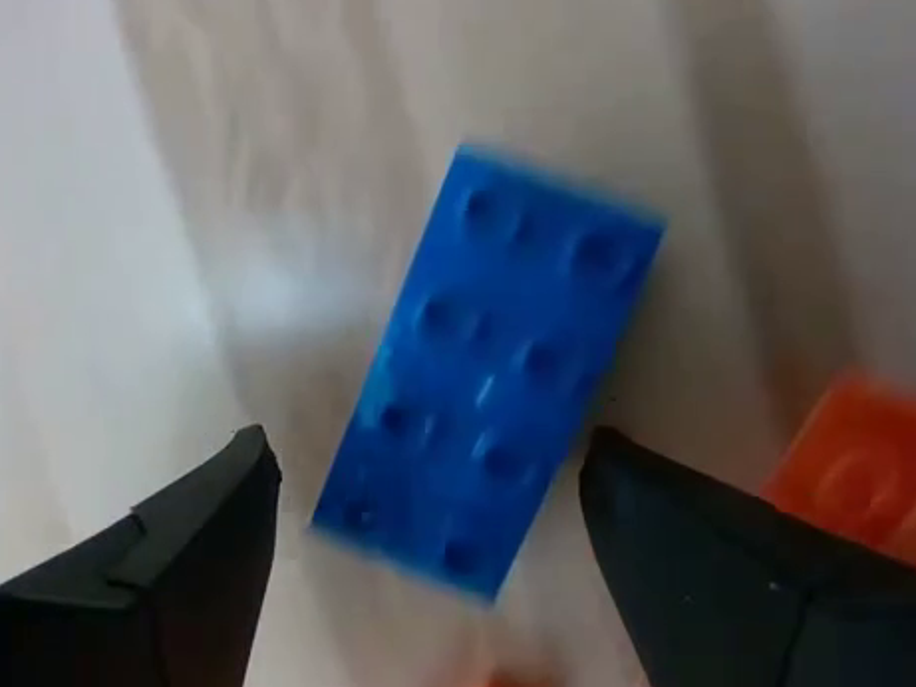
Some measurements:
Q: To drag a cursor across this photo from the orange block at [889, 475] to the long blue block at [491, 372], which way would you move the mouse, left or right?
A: Left
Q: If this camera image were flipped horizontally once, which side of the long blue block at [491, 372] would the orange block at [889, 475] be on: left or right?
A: Left
